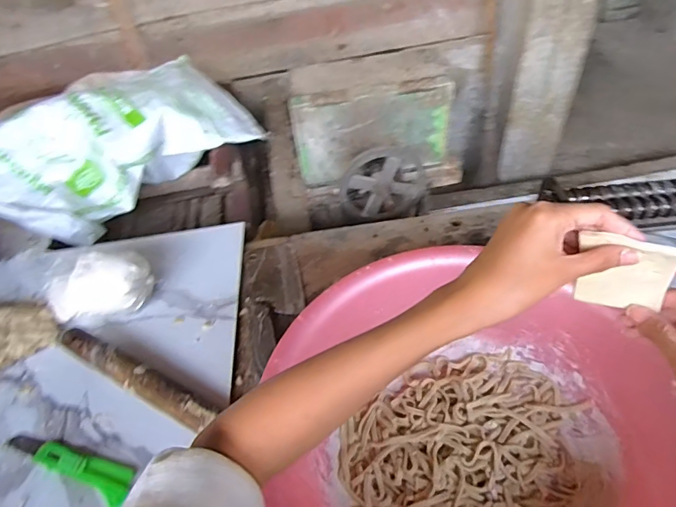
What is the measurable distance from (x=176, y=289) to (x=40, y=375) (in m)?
0.20

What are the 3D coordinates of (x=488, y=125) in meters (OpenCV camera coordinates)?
(0.604, -0.511, 1.856)

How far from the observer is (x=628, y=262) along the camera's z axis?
30.3 centimetres

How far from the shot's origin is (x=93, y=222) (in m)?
1.16

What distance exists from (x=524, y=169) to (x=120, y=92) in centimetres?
150.4

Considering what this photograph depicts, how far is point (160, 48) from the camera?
159.4 centimetres

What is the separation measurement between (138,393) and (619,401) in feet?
1.80

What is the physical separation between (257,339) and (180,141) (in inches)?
30.33

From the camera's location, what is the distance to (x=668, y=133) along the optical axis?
7.107 ft

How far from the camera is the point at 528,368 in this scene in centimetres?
57.3

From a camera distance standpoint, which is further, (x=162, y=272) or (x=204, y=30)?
(x=204, y=30)

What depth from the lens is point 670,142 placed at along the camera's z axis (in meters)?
2.17

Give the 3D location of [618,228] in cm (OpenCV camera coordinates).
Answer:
(18.7, -1.7, 30.5)

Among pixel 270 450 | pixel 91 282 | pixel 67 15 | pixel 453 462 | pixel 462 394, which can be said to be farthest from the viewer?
pixel 67 15

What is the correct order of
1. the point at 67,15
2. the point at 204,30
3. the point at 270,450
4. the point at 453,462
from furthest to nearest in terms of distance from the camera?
the point at 204,30, the point at 67,15, the point at 453,462, the point at 270,450

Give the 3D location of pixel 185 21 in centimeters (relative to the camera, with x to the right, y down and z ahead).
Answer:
(-50.1, -76.6, 157.2)

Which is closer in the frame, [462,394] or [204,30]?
[462,394]

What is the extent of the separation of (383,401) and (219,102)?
102.5cm

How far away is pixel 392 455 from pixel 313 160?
744 mm

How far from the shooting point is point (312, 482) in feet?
1.55

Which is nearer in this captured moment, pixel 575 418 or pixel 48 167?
pixel 575 418

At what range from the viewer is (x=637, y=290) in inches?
12.60

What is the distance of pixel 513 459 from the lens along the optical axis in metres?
0.49
